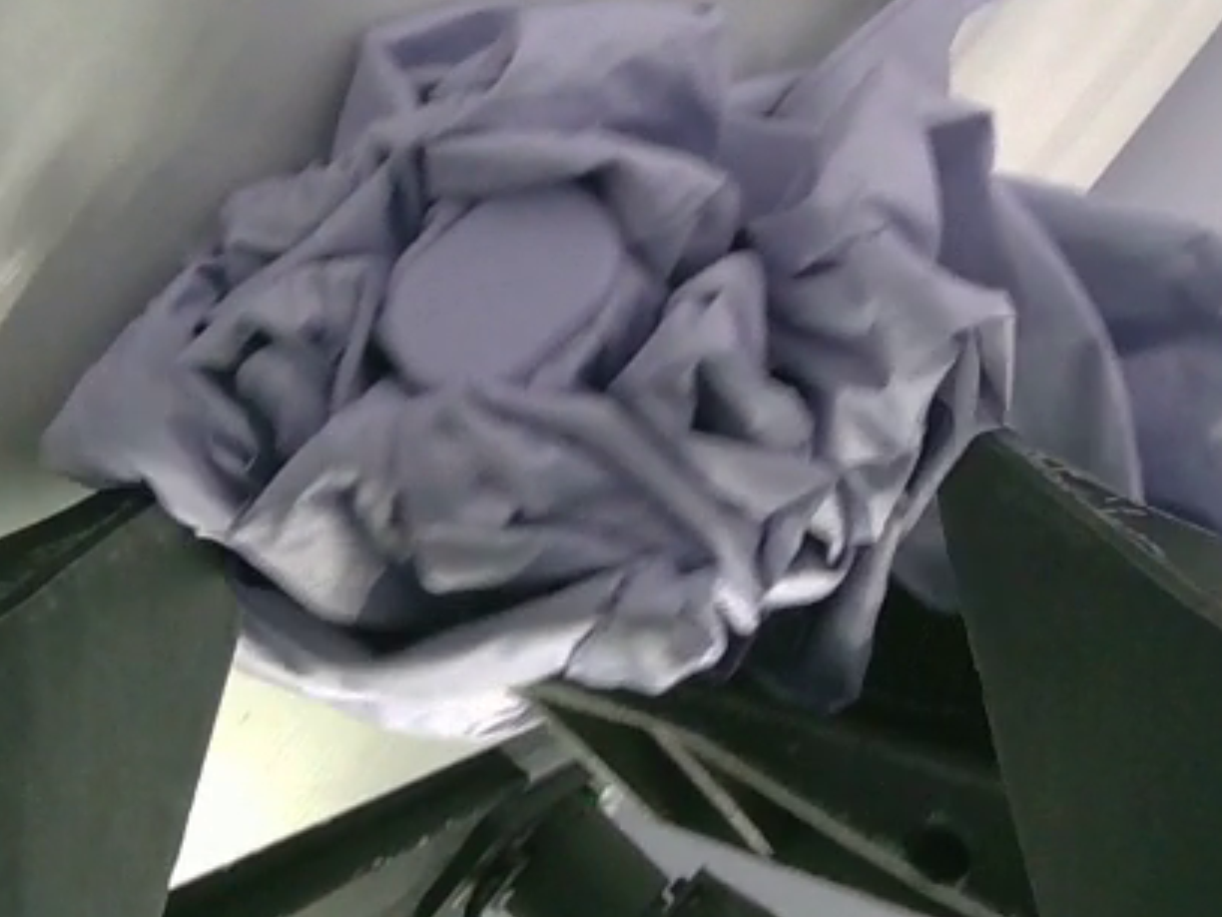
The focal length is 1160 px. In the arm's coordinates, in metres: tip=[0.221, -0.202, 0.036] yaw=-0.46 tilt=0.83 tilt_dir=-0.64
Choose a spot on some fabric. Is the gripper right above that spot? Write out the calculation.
Fabric: pixel (618, 346)
Where the gripper would land: (416, 288)
Error right in the image ≈ 0.001 m
Error up in the image ≈ 0.028 m, after correcting for the viewing angle (in raw pixels, the point is below the landing spot)
Image right, in the arm's axes = (cos(yaw), sin(yaw)) = (cos(-0.46), sin(-0.46)) = (0.896, -0.444)
Image up, in the arm's axes = (-sin(yaw), cos(yaw)) = (0.444, 0.896)
Move = error right * image right + error up * image up = 0.001 * (0.896, -0.444) + 0.028 * (0.444, 0.896) = (0.013, 0.025) m
Target = tip + move = (0.221, -0.202) + (0.013, 0.025) = (0.234, -0.177) m
Length of the move = sqrt(0.013^2 + 0.025^2) = 0.028 m
Lined up (within 0.02 m)? 0.028 >= 0.02, so no
